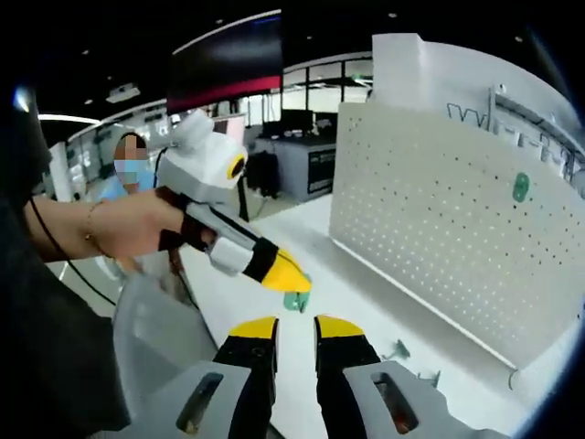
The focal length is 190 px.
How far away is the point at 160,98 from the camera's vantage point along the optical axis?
3.342 meters

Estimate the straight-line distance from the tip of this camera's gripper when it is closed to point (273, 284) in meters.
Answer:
0.045

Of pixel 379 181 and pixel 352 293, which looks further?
pixel 352 293

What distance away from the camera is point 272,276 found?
0.522 feet

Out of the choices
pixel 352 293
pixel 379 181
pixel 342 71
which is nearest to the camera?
pixel 379 181

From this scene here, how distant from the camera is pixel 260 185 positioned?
2679mm

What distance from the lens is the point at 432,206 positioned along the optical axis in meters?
0.282

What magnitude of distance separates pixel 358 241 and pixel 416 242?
6.20 inches

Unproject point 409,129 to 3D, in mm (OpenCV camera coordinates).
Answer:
(199, -171, 267)

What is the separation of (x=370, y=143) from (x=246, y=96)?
1.569 feet

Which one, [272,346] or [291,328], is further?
[291,328]

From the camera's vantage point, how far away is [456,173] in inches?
8.85

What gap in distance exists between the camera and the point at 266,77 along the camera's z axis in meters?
0.485

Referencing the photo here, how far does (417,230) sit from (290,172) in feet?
7.679

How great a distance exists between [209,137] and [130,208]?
9.2 centimetres

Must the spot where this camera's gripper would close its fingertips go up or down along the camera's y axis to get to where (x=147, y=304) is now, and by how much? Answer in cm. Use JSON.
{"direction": "down", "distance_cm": 6.3}

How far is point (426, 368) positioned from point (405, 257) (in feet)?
0.788

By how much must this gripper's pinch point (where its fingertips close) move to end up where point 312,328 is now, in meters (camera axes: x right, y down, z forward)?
(0.019, 0.134, 0.196)

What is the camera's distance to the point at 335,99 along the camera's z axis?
3.334m

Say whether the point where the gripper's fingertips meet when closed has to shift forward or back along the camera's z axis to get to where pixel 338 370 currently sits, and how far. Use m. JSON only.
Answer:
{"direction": "back", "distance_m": 0.071}

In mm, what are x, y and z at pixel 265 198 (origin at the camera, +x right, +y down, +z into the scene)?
(-428, -407, 2703)

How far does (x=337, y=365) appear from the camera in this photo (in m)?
0.060

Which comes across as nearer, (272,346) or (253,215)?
(272,346)

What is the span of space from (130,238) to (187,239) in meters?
0.061

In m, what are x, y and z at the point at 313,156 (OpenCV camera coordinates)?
(0.225, -0.869, 2.295)

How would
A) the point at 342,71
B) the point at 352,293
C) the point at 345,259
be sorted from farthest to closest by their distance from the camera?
the point at 342,71
the point at 345,259
the point at 352,293

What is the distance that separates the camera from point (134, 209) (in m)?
0.121
